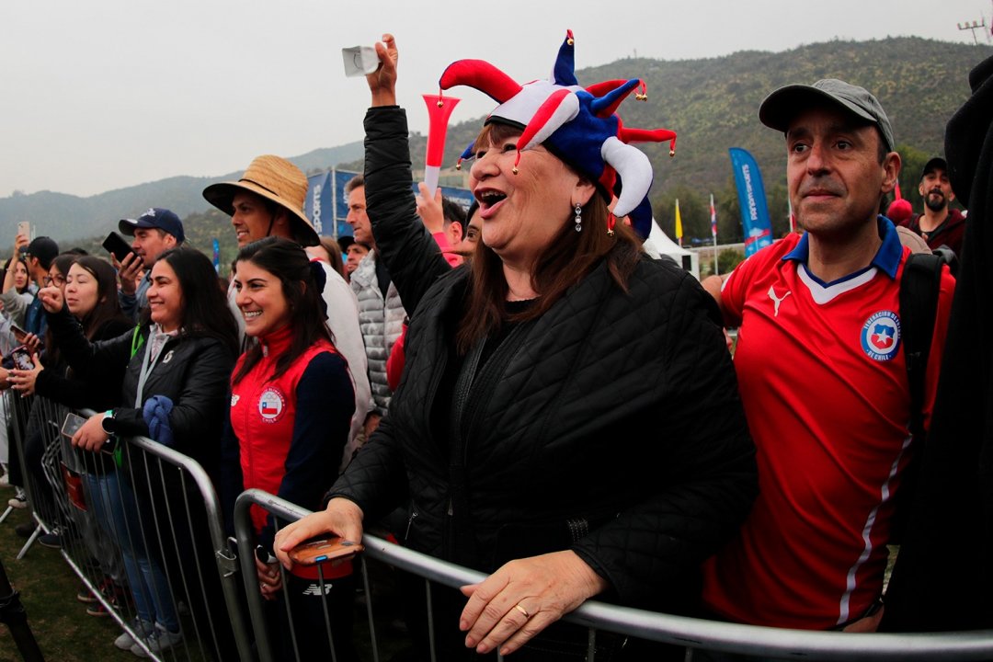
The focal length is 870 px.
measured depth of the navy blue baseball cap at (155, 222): 3.1 meters
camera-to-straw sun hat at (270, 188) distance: 2.7 meters
